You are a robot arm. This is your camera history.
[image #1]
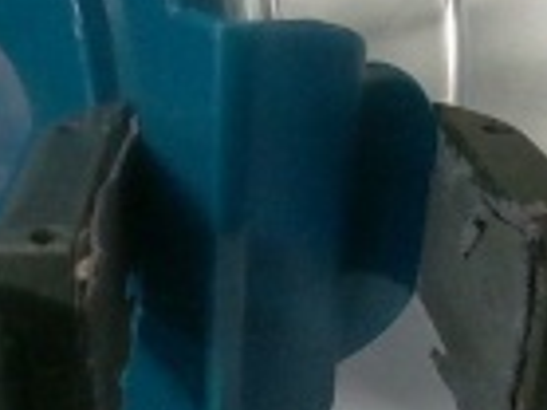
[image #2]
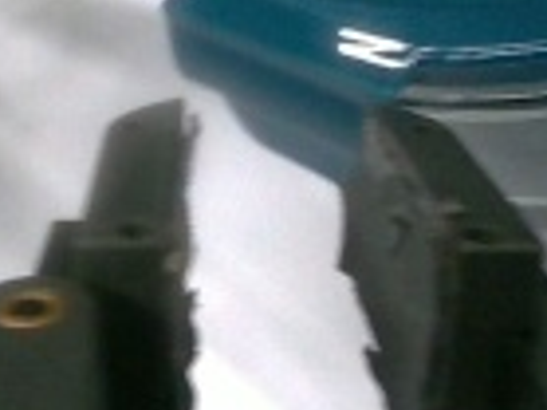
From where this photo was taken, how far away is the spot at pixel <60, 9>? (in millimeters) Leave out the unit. 298
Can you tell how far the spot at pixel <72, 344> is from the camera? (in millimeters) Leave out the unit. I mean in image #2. 68
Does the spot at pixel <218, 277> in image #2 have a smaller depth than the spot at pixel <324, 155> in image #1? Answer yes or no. no
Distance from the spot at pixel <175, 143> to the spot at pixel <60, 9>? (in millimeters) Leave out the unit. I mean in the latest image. 218
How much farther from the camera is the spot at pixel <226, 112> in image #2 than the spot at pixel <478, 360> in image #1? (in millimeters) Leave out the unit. 157
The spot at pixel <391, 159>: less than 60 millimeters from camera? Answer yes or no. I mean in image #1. no
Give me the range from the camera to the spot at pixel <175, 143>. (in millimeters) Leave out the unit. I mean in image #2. 99
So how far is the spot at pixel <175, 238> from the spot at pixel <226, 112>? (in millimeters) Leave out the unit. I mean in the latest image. 167
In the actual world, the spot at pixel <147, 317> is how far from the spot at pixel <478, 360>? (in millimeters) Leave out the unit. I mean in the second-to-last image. 35
